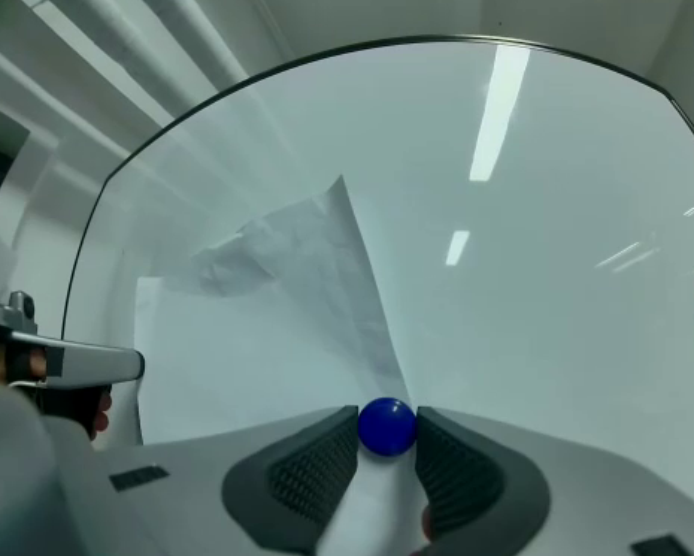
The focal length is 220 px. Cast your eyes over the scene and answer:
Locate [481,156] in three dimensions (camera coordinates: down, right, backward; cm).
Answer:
(-8.7, 9.0, -13.0)

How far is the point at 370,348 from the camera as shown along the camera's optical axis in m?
0.120

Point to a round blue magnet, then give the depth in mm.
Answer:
(385, 428), 96 mm

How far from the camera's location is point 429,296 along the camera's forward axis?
112 millimetres

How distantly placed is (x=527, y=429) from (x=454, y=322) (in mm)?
66

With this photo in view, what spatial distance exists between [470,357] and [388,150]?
0.153m

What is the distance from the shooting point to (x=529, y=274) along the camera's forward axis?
95mm

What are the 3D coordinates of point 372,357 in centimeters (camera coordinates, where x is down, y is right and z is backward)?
(4.4, 1.3, -11.9)

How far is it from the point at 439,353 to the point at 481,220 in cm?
7.9

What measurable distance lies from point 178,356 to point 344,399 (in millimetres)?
134

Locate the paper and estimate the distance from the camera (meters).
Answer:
[279,296], 0.143 meters

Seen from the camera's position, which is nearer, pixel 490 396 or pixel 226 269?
pixel 490 396

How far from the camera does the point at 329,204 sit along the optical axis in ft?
0.481

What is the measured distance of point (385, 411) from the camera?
0.324ft

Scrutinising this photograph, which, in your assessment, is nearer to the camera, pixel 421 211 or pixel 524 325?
pixel 524 325

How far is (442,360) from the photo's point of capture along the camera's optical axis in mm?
99

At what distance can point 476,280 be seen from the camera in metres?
0.105

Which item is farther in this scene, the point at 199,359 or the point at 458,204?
the point at 199,359

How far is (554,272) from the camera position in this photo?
0.297 ft
